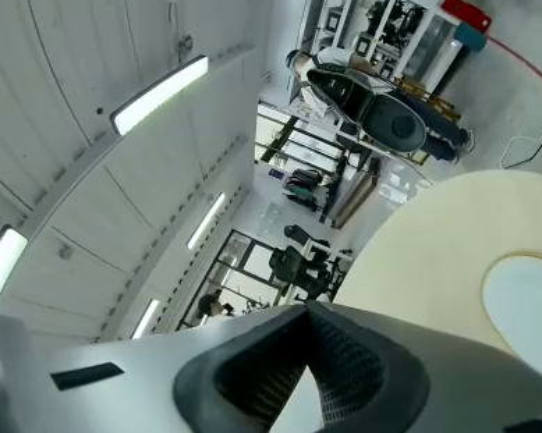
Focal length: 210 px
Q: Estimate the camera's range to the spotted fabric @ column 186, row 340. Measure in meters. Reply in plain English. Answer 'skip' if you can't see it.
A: skip
Q: In this picture, how far from the camera is the table @ column 450, row 235? Measure in meters. Reply in plain English. Answer 'skip' if you can't see it.
A: Depth: 0.28 metres.
Q: What's the camera depth reading for the surface at column 144, row 132? Measure in meters. Reply in plain English.
A: 2.08 metres or so.
